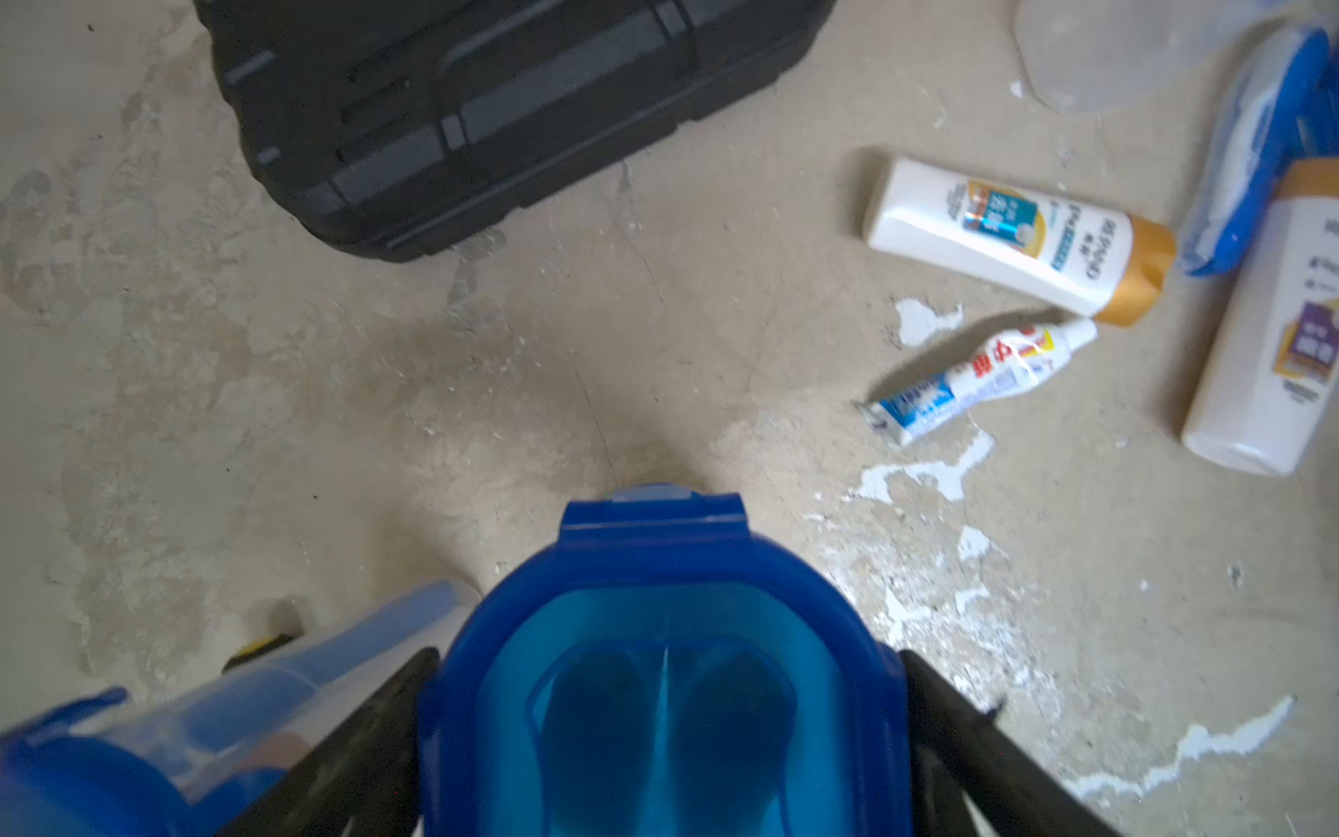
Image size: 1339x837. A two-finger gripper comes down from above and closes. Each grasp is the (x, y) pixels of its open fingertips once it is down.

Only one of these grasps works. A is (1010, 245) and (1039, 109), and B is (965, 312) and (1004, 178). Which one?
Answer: B

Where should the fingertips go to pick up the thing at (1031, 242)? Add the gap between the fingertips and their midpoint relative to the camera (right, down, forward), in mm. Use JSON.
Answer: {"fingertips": [[969, 317], [1006, 423]], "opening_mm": 48, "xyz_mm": [146, -19, 212]}

